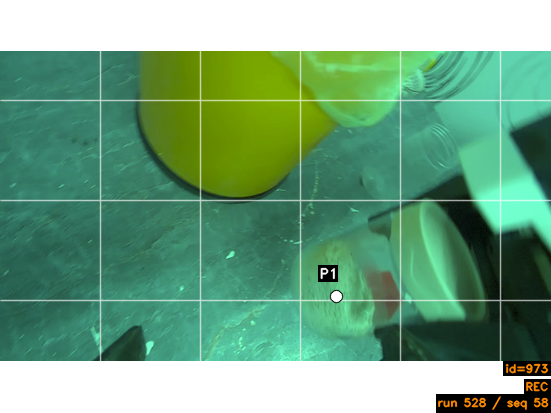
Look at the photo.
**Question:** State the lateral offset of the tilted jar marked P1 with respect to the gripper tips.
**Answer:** right 56 millimetres

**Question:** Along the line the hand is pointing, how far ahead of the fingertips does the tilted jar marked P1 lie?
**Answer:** about 79 millimetres

